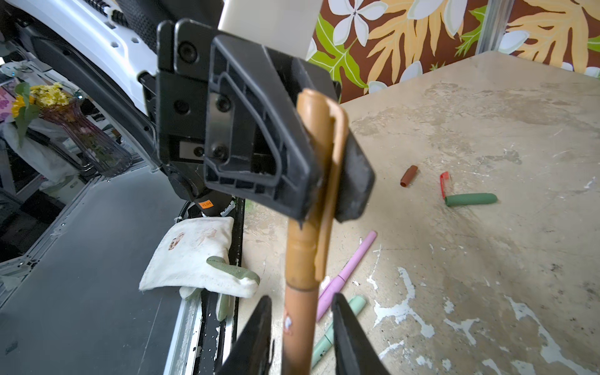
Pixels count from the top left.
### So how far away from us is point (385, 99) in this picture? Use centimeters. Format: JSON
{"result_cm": 54.6}

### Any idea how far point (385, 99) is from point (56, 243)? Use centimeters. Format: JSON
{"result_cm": 89.4}

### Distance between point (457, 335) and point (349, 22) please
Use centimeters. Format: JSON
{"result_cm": 60.3}

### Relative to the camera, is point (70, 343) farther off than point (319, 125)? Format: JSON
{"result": true}

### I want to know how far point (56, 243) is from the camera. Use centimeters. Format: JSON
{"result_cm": 52.1}

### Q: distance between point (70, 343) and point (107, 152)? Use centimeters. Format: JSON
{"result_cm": 53.9}

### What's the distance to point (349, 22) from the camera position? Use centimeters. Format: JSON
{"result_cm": 52.0}

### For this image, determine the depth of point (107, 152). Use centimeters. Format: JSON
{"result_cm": 66.6}

